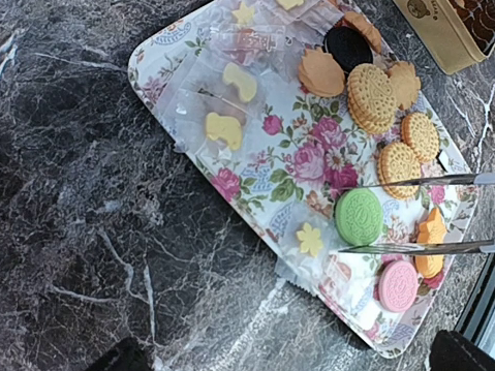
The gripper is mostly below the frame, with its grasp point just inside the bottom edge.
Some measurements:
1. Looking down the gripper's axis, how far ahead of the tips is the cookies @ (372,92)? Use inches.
About 8.1in.
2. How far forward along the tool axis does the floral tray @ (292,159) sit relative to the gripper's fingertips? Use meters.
Around 0.166m to go.
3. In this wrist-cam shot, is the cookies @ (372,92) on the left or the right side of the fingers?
I'm going with right.
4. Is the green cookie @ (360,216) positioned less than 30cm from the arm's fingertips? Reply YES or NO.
YES
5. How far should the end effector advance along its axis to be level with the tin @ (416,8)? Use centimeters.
Close to 32.4cm.
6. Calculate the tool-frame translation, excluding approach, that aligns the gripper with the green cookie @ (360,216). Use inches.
You'd move 2.1in to the right and 1.9in down.
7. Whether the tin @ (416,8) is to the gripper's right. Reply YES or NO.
YES
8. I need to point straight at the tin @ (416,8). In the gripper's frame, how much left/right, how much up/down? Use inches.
The sideways and vertical offset from the gripper's axis to the tin @ (416,8) is 5.6in to the right and 4.3in up.
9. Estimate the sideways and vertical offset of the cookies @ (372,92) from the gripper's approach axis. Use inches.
It's 2.6in to the right and 1.4in up in the gripper's frame.
